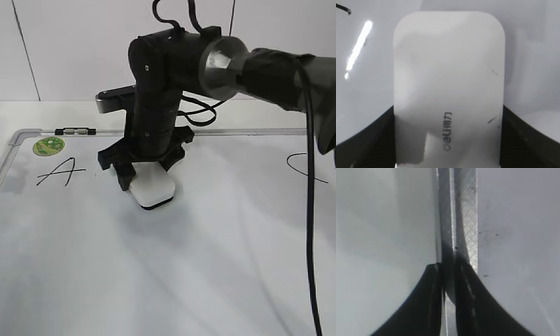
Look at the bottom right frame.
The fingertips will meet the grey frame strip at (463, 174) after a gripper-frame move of 1 centimetre right, 5 centimetres up and 1 centimetre forward.
